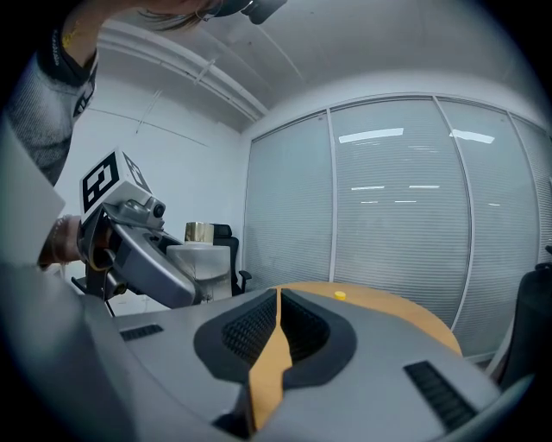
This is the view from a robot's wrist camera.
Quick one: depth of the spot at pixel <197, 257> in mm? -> 102
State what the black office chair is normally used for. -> It is normally used for sitting on, usually at a desk or table.
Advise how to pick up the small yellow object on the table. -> Grip its sides gently
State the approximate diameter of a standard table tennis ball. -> A standard table tennis ball is about 4 centimetres in diameter.
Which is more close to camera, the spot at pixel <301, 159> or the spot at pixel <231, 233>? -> spot at pixel <301, 159>
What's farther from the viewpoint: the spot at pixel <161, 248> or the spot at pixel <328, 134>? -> spot at pixel <328, 134>
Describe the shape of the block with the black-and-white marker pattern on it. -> Cube-shaped
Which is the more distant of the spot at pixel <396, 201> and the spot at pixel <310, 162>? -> spot at pixel <310, 162>
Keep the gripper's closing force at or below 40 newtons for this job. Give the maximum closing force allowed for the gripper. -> The maximum closing force allowed is 40 newtons.
